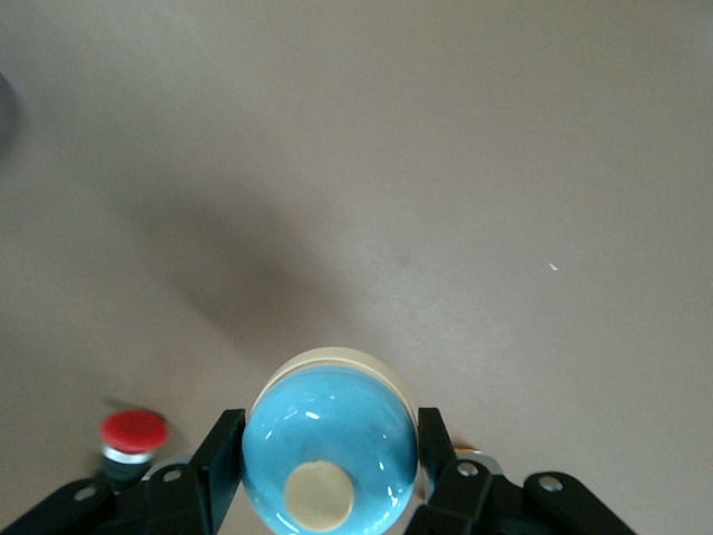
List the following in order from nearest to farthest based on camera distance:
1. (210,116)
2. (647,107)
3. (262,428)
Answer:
(262,428) < (210,116) < (647,107)

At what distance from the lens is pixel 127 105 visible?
0.269m

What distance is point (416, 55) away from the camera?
282 mm

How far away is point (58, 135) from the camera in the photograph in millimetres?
266

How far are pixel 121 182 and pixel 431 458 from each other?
252 mm

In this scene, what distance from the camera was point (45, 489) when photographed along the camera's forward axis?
11.11 inches

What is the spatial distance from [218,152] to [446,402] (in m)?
0.228

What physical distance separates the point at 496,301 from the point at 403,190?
0.101 m

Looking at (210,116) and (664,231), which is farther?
(664,231)

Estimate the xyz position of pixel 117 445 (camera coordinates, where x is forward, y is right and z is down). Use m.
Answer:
(0.253, -0.143, 0.104)

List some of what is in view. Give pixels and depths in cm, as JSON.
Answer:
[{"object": "bell", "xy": [328, 429], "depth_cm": 12.6}]

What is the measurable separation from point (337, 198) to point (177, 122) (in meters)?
0.112

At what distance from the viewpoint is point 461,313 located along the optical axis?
0.299 metres

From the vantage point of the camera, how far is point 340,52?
10.95 inches

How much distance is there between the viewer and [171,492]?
4.11 inches

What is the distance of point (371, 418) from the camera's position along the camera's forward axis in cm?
13.0

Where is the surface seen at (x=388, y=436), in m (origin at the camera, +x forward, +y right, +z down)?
(0.130, 0.009, 0.050)

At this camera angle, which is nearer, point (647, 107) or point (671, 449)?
point (647, 107)
